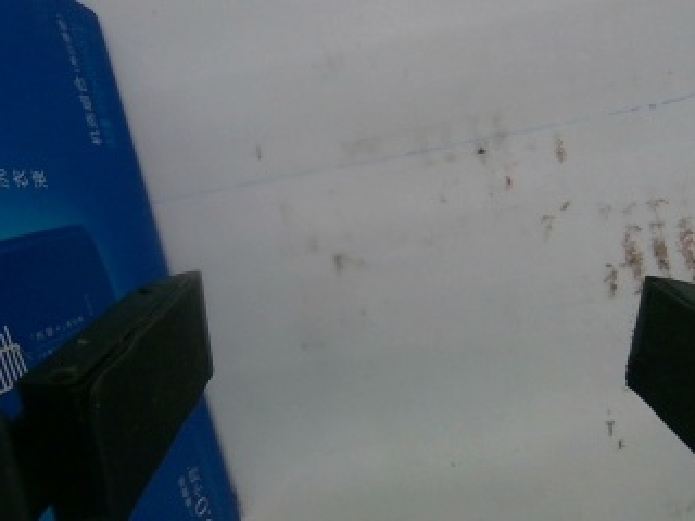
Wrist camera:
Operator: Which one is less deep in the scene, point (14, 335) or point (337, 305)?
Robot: point (14, 335)
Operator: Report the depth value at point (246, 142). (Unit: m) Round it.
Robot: approx. 0.21 meters
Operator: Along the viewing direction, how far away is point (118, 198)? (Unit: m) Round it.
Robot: approx. 0.19 meters
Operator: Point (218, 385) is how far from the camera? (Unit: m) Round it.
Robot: approx. 0.23 meters
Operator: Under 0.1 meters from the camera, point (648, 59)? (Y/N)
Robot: N
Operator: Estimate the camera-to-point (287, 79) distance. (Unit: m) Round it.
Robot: approx. 0.20 meters
